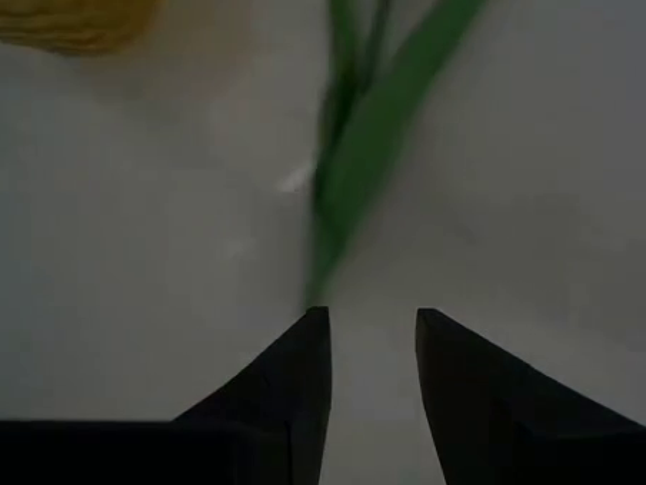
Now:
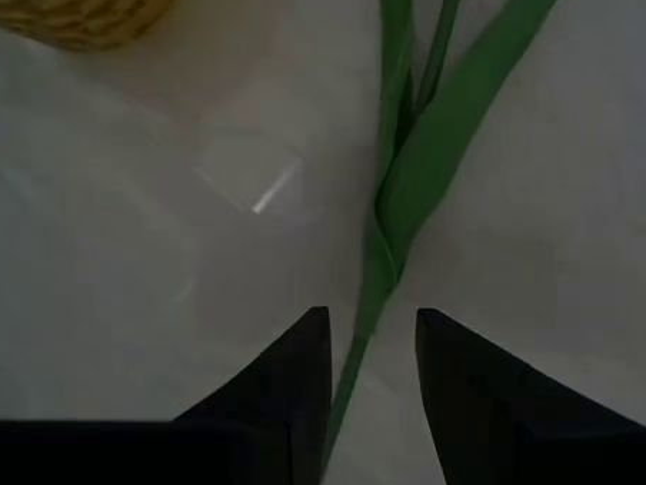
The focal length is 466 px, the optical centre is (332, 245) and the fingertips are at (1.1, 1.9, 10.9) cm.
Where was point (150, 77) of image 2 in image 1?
[141, 76]
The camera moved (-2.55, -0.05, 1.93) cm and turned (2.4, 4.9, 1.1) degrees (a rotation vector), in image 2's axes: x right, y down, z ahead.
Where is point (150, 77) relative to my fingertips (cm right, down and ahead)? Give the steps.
In image 1: (141, 76)
Lens distortion: small
With the camera's turn undone = (141, 76) rotated by (-2.4, -4.9, -1.1) degrees = (93, 96)
Disparity in x = 93 - 150 = -57 px
Pixels from centre = 93 - 332 = -239 px
Depth = (focal length * move right - pixels from centre * move ahead) / disparity = (466 * (-2.55) - (-239) * 1.93) / (-57) = (-1188.3 - (-461.27)) / (-57) = -727.03 / (-57) = 12.8 cm
Right of the camera = (x - centre x) * depth / focal length = (150 - 332) * 12.8 / 466 = -5.0 cm
Down from the camera = (y - centre y) * depth / focal length = (77 - 245) * 12.8 / 466 = -4.6 cm
Offset = (right, down, depth) - fingertips = (-5.0, -4.6, 12.8) - (1.1, 1.9, 10.9) = (-6.1, -6.5, 1.9) cm
Would closing now pinch that exact spot? no
